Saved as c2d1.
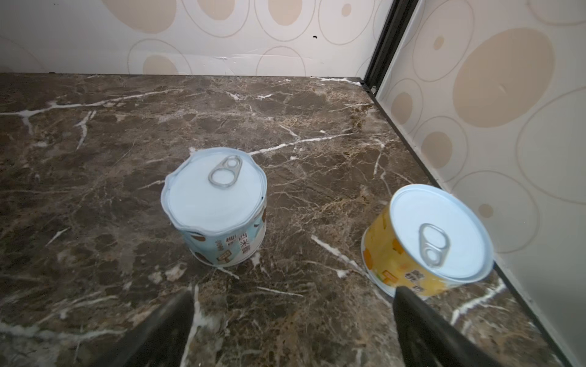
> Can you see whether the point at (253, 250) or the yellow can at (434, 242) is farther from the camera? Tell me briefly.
Looks like the point at (253, 250).
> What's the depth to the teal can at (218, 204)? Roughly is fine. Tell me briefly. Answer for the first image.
15 centimeters or so.
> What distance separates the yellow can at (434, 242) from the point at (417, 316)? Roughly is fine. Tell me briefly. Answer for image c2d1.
Around 10 centimeters, point to point.
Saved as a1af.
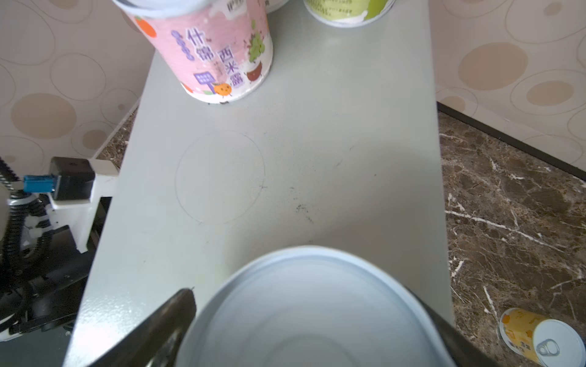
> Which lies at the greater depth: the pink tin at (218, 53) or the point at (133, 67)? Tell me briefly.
That would be the point at (133, 67).
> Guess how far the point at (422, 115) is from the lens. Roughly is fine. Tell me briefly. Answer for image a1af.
Its depth is about 13 centimeters.
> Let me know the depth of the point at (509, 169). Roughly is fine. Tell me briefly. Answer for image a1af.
I'd say 46 centimeters.
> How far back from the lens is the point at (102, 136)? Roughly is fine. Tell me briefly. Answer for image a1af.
60 centimeters, roughly.
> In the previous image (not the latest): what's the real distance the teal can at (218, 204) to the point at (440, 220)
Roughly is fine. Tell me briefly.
The distance is about 17 centimeters.
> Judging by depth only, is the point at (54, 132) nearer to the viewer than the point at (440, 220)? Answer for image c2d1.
No
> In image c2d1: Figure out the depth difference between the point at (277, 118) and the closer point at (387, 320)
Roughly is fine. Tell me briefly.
Estimated 14 centimeters.
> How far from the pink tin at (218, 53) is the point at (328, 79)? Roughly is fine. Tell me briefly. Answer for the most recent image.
Estimated: 7 centimeters.
